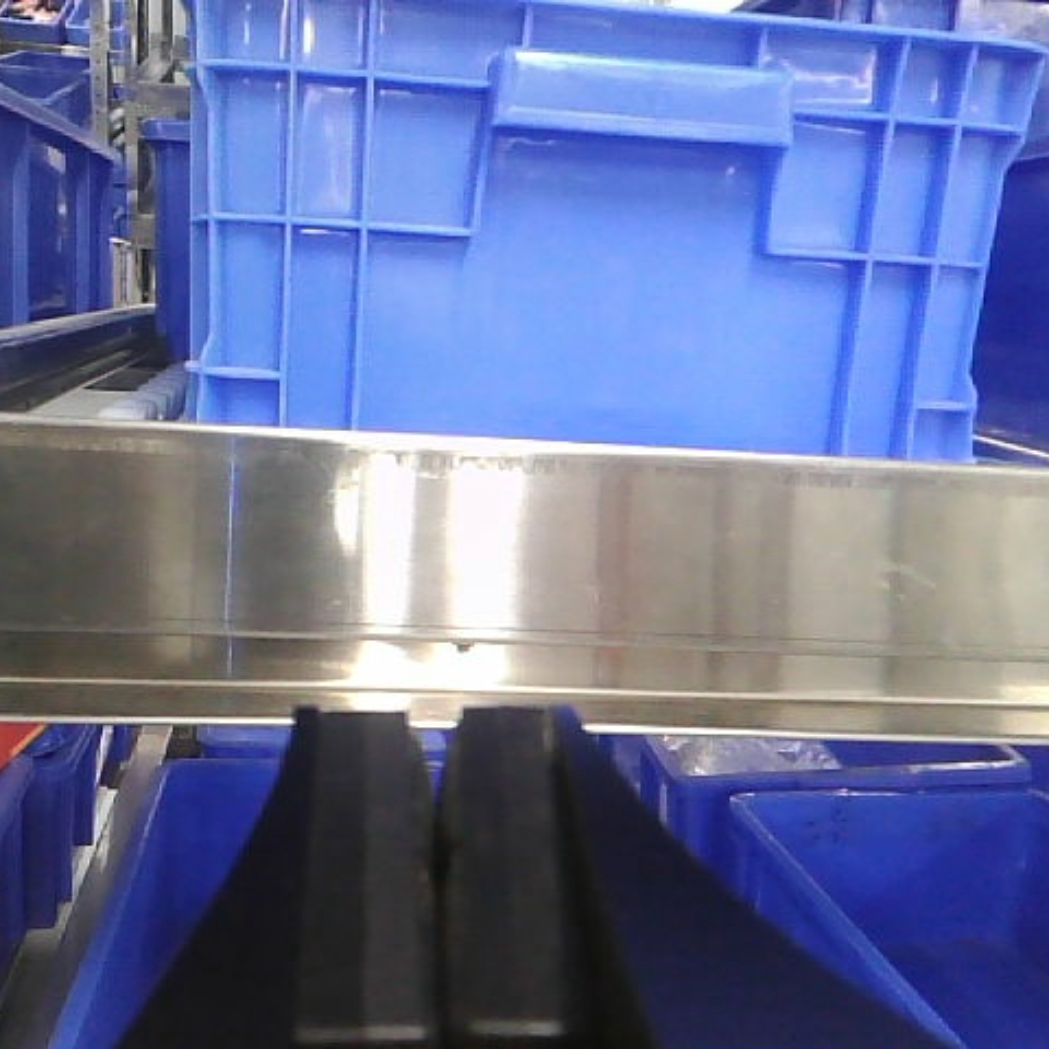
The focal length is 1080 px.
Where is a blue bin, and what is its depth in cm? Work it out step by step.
Position in the image: (604, 241)
Endpoints: (190, 200), (991, 241)
Size in pixels = sqrt((991 - 190)^2 + (241 - 200)^2) = 802 px
Actual size: about 30.0 cm
Depth = focal length * actual size / size in pixels = 1080 * 30.0 / 802 = 40.4 cm
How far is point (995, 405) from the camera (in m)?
0.650
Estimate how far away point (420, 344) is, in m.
0.396
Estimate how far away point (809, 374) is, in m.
0.418
